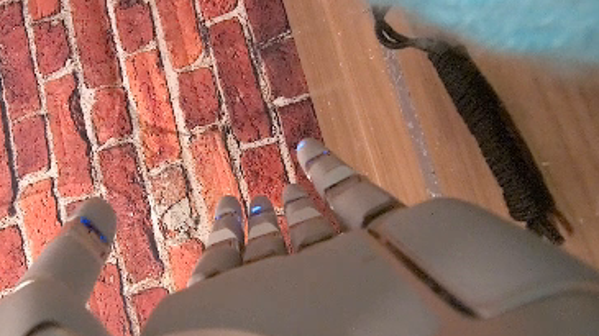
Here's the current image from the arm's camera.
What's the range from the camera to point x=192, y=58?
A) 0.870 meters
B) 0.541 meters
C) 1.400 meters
B)
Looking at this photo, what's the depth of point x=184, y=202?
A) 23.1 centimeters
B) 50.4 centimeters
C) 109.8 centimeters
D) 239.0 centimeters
B)
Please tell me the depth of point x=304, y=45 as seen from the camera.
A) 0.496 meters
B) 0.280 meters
A)
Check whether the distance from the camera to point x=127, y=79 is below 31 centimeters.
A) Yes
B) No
B)
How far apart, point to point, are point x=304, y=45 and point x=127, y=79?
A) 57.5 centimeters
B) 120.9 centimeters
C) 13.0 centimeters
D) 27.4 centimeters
D)
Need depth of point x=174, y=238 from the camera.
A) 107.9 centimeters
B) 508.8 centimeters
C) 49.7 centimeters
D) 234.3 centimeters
C)
